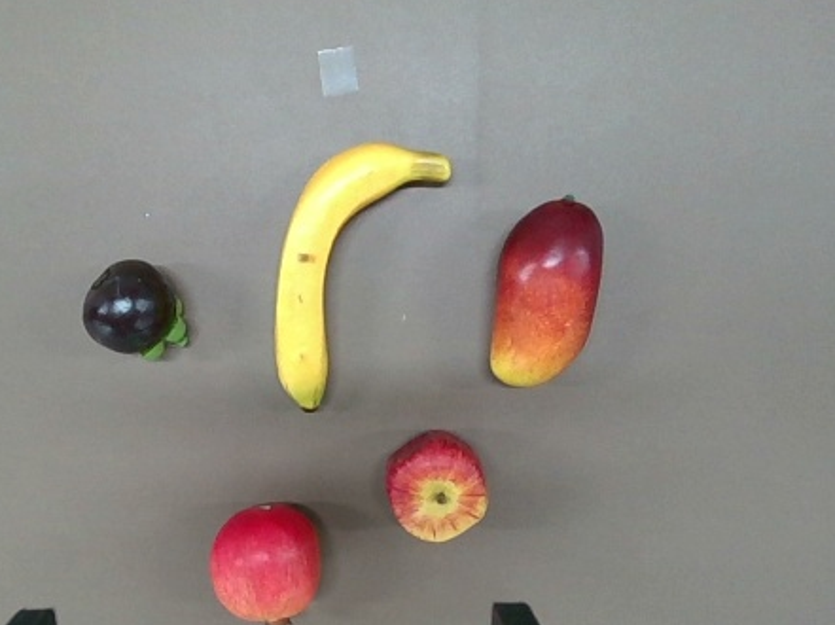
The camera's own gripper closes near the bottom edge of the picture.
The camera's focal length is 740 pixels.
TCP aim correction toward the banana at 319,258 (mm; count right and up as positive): +5, +90
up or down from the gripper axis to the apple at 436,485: down
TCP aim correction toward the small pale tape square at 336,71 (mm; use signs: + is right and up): +16, +214
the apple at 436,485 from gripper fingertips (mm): 312
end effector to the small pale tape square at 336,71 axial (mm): 339
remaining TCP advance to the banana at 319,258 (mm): 315
